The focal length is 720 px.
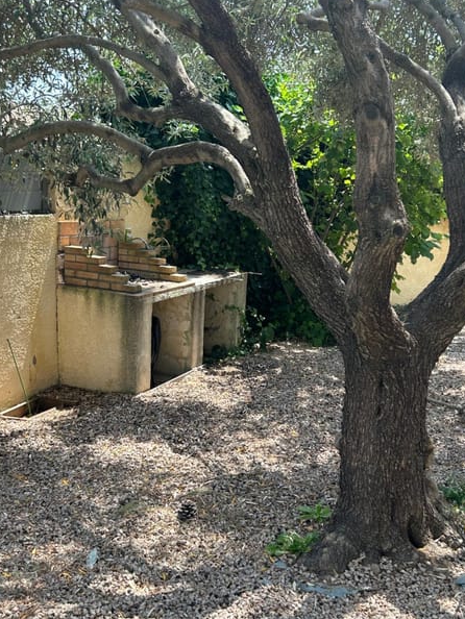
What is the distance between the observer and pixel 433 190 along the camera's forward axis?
10.1 meters

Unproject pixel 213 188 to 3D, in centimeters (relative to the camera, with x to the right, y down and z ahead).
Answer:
(-26, -164, 964)

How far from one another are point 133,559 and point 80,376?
3.75 m

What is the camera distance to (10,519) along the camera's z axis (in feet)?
15.2

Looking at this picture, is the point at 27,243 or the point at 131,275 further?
the point at 131,275

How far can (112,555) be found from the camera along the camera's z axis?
420 centimetres

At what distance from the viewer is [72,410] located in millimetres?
7014

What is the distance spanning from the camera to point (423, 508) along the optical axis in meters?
4.16

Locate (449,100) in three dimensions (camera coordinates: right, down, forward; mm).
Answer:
(1363, -1311, 4491)

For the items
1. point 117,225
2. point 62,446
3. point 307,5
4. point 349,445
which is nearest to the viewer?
point 349,445

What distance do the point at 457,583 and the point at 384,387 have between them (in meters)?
1.10

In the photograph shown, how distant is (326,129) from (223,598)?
23.4 feet

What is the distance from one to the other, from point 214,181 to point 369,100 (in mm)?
6255

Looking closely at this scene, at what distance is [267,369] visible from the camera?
8735 mm

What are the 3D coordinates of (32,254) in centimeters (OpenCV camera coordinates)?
(-200, -55, 716)

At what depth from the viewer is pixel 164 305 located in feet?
28.2

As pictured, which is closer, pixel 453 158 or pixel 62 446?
pixel 453 158

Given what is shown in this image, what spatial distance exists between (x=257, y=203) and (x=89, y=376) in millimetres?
4187

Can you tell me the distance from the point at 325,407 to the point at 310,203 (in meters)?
4.01

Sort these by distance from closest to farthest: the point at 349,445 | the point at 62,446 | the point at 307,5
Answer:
the point at 349,445 < the point at 62,446 < the point at 307,5

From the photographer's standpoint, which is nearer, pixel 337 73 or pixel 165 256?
pixel 337 73

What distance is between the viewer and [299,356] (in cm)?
935

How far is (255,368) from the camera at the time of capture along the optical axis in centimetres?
877
